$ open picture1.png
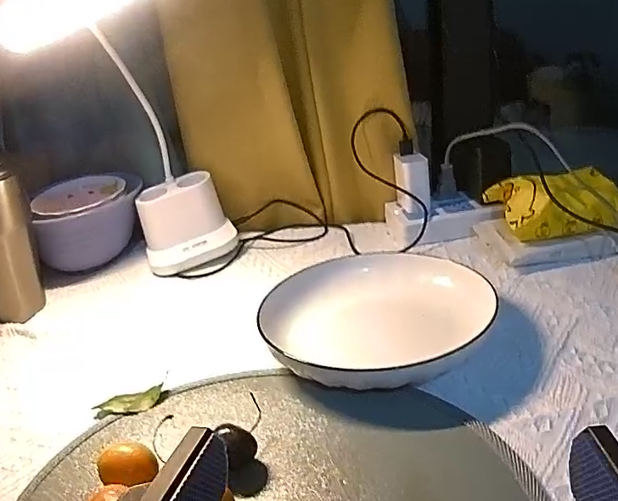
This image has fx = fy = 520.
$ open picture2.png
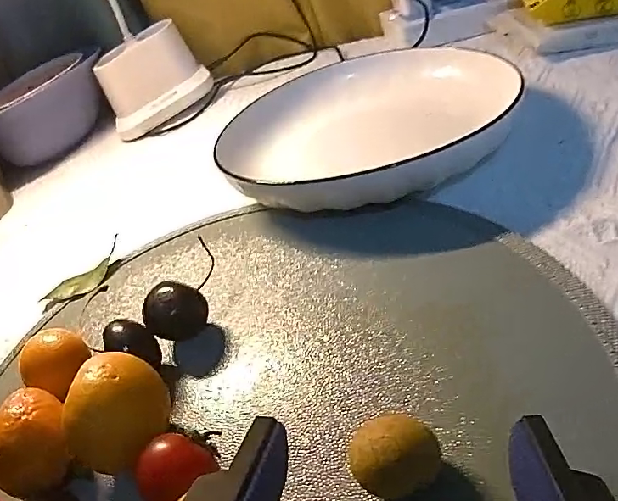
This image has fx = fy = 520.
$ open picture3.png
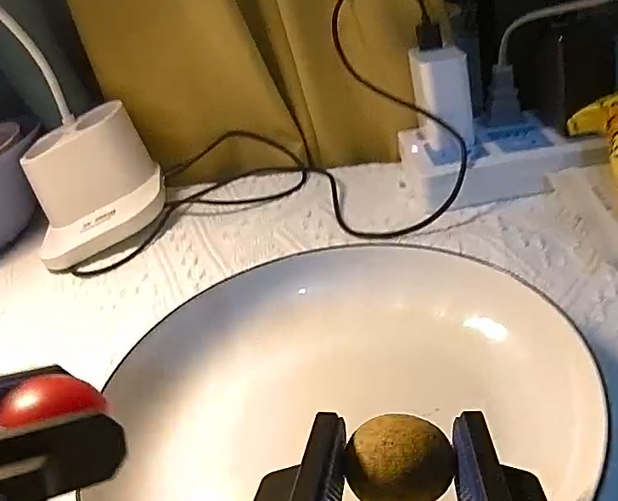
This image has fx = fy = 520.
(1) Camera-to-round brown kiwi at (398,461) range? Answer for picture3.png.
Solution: Around 10.3 centimetres
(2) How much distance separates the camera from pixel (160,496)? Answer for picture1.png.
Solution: Around 8.7 centimetres
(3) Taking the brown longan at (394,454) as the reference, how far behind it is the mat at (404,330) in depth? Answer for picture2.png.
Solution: Around 5.8 centimetres
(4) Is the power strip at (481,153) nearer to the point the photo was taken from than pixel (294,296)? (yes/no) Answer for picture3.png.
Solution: No
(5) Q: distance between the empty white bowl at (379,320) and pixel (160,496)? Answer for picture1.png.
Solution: Around 33.1 centimetres
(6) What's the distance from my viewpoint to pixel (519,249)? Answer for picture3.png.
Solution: Around 24.6 centimetres
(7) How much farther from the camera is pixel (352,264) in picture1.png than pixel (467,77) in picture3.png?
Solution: 17.8 centimetres
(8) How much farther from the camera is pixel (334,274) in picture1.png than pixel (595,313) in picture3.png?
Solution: 25.4 centimetres
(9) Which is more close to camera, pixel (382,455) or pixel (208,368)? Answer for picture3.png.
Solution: Pixel (382,455)
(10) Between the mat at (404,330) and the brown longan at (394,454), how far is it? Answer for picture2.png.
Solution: Around 6.5 centimetres
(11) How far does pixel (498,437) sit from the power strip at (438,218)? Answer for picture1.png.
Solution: Around 29.3 centimetres
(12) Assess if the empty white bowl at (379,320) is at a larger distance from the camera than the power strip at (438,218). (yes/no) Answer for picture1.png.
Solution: No
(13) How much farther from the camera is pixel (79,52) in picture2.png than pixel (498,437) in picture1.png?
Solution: 23.7 centimetres
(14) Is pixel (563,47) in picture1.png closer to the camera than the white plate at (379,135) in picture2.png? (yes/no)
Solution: No
